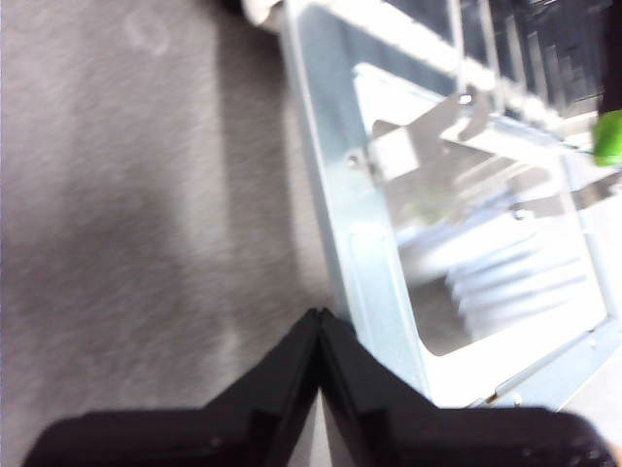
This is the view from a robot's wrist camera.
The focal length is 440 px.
Judging by eye, the surface at (x=373, y=420) is 6.1 cm from the camera.
Judging by eye, the surface at (x=369, y=377) is 8.9 cm from the camera.
Judging by eye, the surface at (x=266, y=63) is 19.6 cm from the camera.
Judging by eye, the surface at (x=371, y=93) is 17.2 cm from the camera.
